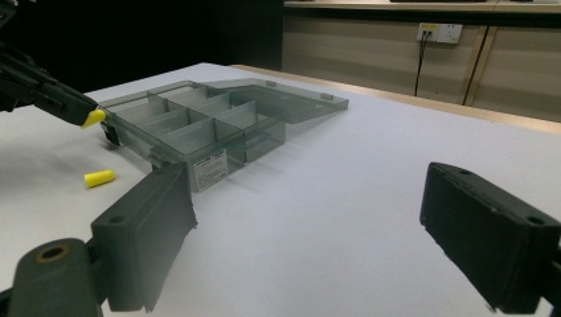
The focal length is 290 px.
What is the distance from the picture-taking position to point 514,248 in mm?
63

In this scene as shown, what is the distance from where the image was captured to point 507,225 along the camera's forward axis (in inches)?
2.54

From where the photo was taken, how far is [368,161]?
11.58 inches

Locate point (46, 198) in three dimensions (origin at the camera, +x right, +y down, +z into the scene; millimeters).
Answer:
(-206, 36, 252)

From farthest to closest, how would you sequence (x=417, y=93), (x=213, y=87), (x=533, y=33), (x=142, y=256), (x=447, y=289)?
(x=417, y=93) → (x=533, y=33) → (x=213, y=87) → (x=447, y=289) → (x=142, y=256)

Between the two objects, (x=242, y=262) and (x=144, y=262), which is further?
(x=242, y=262)

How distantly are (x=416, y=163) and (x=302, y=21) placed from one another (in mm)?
1507

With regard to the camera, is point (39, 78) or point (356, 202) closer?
point (356, 202)

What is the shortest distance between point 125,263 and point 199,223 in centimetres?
16.3

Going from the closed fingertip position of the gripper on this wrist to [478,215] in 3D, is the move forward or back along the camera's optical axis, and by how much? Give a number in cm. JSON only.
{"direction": "back", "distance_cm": 3.9}

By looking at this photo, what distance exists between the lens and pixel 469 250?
0.077 m

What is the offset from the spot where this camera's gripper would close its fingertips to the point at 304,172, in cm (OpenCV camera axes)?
(1.5, 0.7, 16.7)

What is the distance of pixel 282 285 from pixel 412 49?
144.0cm

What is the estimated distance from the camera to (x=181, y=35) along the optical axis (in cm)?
92.3

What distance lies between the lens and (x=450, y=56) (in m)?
1.266

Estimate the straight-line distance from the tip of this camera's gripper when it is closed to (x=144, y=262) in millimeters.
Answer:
64

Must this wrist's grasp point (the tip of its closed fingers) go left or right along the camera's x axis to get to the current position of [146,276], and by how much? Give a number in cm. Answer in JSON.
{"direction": "left", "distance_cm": 4.0}

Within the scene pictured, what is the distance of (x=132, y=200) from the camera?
73 millimetres

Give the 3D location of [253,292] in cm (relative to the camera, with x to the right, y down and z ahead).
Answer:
(-1.6, 8.0, 17.1)

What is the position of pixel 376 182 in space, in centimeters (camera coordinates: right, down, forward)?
(8.8, 2.3, 26.3)

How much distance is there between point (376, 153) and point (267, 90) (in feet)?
0.815

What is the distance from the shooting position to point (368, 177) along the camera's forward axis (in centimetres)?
27.0

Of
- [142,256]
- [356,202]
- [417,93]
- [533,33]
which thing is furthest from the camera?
[417,93]

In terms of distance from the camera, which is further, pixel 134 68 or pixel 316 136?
pixel 134 68

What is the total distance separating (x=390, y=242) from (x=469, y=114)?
0.339 meters

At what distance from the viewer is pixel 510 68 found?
1173 millimetres

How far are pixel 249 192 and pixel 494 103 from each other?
4.674ft
